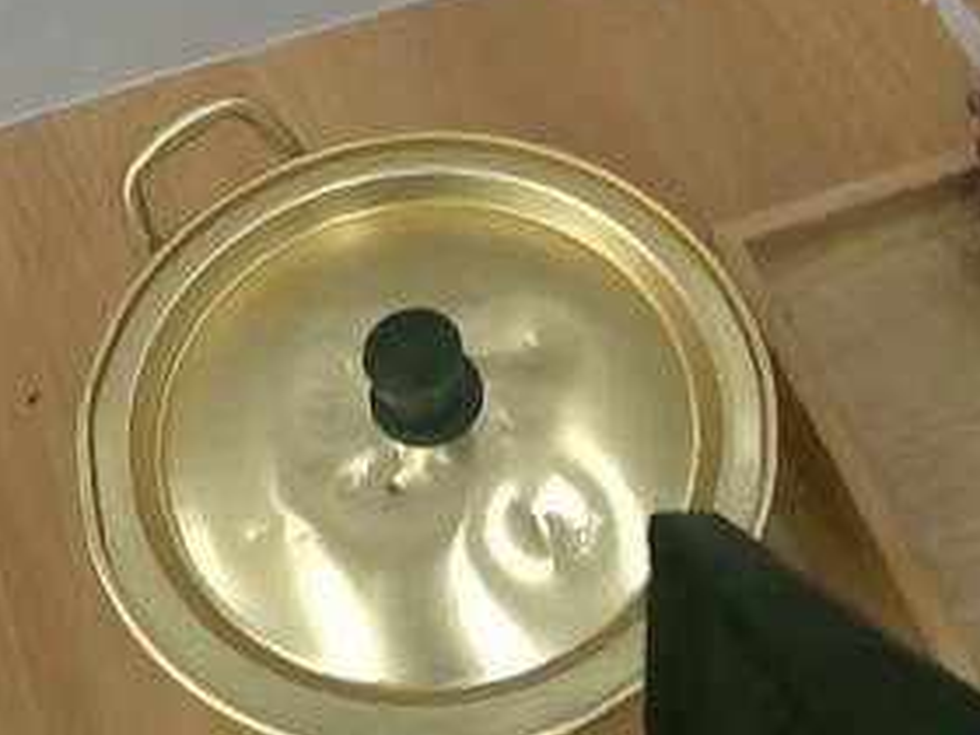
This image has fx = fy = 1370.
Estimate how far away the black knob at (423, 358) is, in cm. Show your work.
Actual size ≈ 3.4 cm
Endpoints: (423, 309), (423, 446)
Apparent size = 446 − 309 = 137 px
Distance from the camera = focal length × actual size ÷ apparent size = 1370 × 3.4 ÷ 137 = 34.0 cm
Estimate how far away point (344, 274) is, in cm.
36.2
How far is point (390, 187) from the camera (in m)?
0.376
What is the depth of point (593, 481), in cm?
32.0
